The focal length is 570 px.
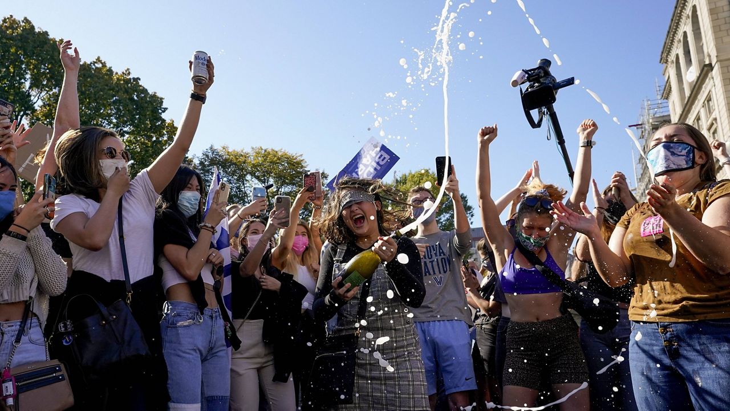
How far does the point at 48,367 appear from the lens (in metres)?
2.78

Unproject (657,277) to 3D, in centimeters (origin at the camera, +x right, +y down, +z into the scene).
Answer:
(158, 39, 309)

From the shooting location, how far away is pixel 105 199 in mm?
3178

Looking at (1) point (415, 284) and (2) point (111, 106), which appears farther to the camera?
(2) point (111, 106)

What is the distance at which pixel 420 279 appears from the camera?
12.7 ft

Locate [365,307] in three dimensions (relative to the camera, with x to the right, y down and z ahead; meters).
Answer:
(0.00, 0.68, 3.85)

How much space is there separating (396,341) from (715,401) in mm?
1798

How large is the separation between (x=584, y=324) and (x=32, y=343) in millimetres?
4064

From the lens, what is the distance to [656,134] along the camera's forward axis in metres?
3.36

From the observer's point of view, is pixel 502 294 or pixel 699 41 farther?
pixel 699 41

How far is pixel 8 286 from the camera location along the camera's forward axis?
2.91 metres

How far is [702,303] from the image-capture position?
9.36 ft

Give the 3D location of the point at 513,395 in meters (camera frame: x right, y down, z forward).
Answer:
(1.06, 1.36, 4.09)

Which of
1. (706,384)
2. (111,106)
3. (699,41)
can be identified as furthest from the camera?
(699,41)

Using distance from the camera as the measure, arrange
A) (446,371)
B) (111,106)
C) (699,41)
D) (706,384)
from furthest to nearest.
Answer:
1. (699,41)
2. (111,106)
3. (446,371)
4. (706,384)

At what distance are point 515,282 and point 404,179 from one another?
3201 centimetres

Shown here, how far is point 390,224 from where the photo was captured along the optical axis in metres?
4.52

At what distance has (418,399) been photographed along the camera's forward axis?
363cm

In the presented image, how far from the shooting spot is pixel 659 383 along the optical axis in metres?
3.01

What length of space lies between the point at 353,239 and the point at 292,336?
5.07 ft

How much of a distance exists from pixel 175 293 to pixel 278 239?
253cm

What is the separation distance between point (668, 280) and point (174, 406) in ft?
9.48

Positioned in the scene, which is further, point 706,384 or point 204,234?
point 204,234
